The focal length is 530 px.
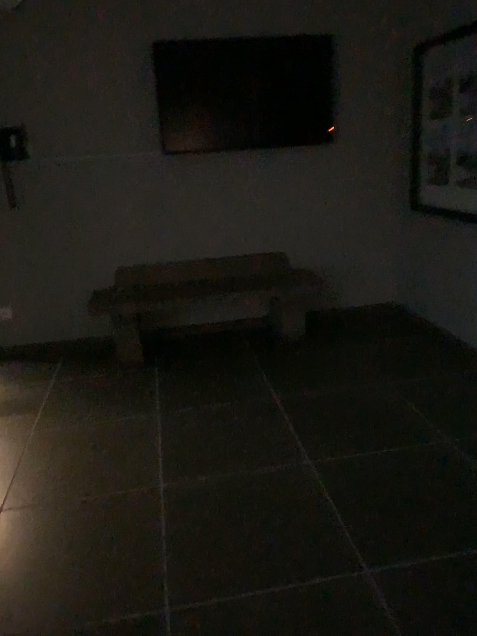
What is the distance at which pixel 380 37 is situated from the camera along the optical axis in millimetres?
3850

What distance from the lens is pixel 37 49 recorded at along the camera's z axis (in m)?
3.55

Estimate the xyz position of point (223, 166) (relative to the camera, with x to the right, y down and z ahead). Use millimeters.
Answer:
(-104, -1086, 3961)

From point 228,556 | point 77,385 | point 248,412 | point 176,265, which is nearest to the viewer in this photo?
point 228,556

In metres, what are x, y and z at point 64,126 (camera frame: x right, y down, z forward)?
(-1.22, -1.30, 3.71)

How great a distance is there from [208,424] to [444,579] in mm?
1404

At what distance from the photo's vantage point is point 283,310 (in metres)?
3.93

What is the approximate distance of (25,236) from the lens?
388 centimetres

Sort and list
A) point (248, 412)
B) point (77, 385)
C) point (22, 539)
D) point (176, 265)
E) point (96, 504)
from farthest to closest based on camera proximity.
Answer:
point (176, 265) → point (77, 385) → point (248, 412) → point (96, 504) → point (22, 539)

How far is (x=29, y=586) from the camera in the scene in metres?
1.85

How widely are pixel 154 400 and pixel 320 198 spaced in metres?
2.07

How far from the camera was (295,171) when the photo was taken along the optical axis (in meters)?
4.05

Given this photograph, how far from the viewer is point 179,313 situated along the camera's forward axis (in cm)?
381

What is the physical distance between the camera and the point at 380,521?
2029mm

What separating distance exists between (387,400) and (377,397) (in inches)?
2.3

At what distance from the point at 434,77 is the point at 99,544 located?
342cm

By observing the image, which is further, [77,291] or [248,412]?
[77,291]

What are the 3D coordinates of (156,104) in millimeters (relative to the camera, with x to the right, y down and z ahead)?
(-570, -1457, 3717)

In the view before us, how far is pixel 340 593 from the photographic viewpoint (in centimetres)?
173

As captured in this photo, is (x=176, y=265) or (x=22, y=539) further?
(x=176, y=265)

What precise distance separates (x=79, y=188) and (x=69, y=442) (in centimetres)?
193

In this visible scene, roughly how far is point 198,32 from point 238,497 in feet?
10.1

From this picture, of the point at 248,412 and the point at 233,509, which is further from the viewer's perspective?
the point at 248,412
